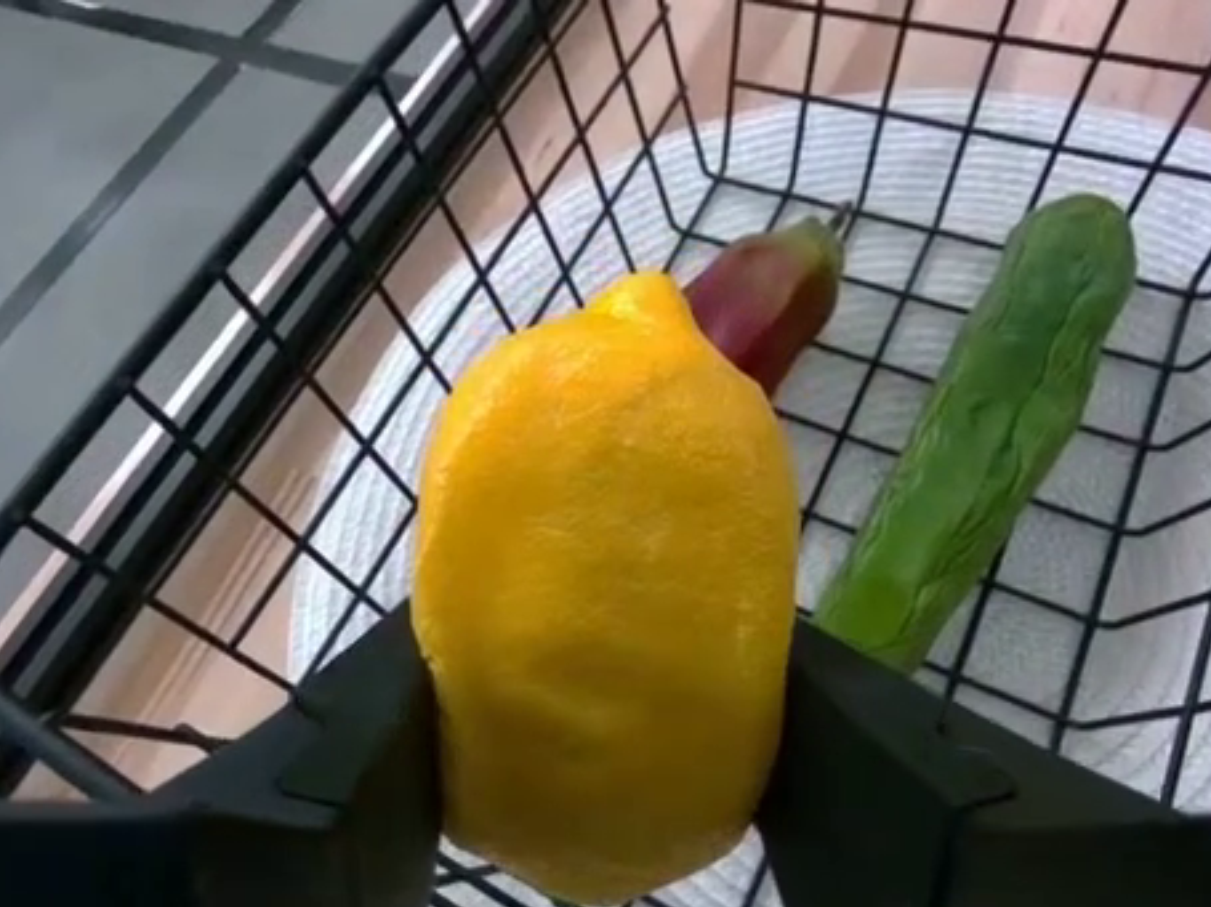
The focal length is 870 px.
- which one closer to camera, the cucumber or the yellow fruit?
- It looks like the yellow fruit is nearer.
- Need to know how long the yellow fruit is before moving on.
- Probably 6.5cm.
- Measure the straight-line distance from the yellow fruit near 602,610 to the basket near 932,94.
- Roughly 30.8cm.
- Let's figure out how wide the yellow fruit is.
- About 3.6cm across.
